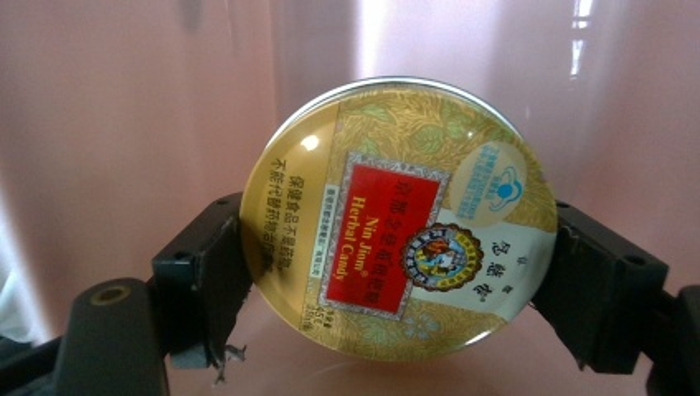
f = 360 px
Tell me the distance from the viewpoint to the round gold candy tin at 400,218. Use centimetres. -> 7.6
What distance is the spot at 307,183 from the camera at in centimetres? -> 7.6
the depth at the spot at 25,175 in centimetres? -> 20.9
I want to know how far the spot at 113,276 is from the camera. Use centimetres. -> 23.3
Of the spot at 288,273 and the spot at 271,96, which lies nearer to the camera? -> spot at 288,273
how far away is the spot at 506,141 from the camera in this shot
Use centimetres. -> 7.0
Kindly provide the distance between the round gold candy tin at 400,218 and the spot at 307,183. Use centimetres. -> 2.1
